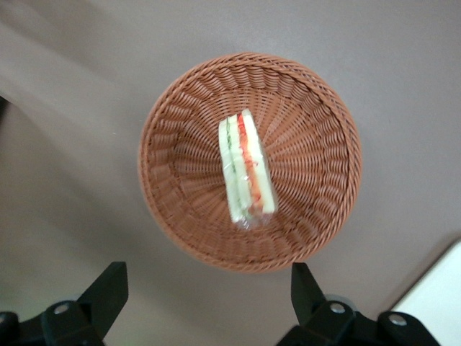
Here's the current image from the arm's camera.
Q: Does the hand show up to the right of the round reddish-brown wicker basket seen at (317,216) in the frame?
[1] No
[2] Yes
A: 1
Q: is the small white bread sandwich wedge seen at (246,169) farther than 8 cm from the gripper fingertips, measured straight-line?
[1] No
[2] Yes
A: 2
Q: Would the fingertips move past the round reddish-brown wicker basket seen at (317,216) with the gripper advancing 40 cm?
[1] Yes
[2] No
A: 1
